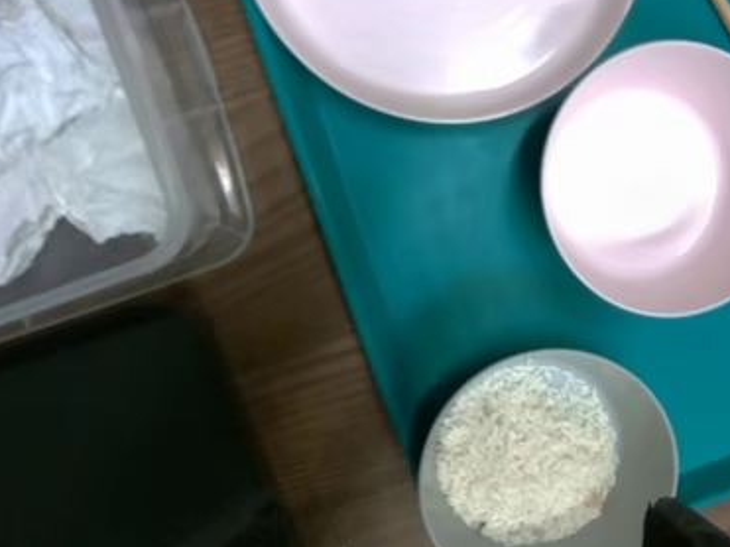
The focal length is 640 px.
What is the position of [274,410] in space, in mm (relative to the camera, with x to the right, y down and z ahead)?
(-43, 68, 327)

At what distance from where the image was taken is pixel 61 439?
326 millimetres

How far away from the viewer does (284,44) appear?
1.018ft

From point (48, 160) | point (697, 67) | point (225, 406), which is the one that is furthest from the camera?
point (225, 406)

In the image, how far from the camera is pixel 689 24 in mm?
304

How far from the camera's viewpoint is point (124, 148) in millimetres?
301

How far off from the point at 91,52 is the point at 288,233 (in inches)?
4.33

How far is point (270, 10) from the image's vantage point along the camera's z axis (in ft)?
0.961

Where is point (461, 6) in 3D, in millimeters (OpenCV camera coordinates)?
(47, -127, 307)

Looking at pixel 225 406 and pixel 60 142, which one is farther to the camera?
pixel 225 406

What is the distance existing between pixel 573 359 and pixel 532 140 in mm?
110

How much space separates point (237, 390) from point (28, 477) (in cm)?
10.4

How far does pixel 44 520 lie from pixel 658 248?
12.92 inches

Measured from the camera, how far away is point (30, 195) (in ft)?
0.976

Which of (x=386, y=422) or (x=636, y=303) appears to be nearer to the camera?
(x=636, y=303)

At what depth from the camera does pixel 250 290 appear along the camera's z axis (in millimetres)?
323

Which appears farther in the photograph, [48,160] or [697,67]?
[48,160]

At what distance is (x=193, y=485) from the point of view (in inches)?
12.82

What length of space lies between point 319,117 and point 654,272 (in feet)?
0.588

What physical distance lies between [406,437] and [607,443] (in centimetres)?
10.1

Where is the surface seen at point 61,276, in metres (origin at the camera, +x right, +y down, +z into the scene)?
(-0.136, 0.002, 0.318)

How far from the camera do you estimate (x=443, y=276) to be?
1.043 ft

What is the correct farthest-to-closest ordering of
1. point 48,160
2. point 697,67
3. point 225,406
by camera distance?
point 225,406 > point 48,160 > point 697,67
